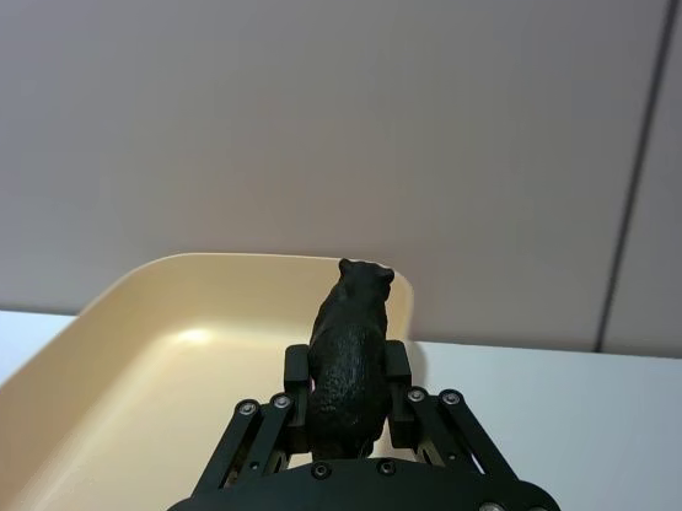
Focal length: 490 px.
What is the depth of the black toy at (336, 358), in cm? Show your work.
Actual size ≈ 2.4 cm
Edges: (309, 358), (383, 360)
Size in the image = √((383 - 309)² + (360 - 358)²) = 74 px
Distance from the camera = focal length × actual size / size in the image = 490 × 2.4 / 74 = 15.9 cm
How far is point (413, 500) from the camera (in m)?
0.10
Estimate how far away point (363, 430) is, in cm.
14.6
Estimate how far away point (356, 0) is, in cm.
27.2
